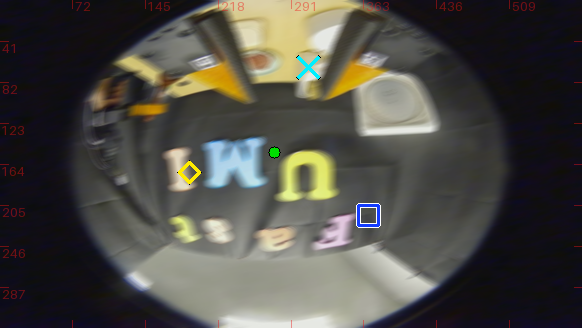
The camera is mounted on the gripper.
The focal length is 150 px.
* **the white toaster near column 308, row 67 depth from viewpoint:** 0.453 m
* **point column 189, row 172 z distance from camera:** 0.738 m
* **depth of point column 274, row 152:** 0.836 m
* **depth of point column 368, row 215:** 0.933 m
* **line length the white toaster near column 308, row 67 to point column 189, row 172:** 0.892 m
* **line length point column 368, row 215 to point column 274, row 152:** 0.885 m
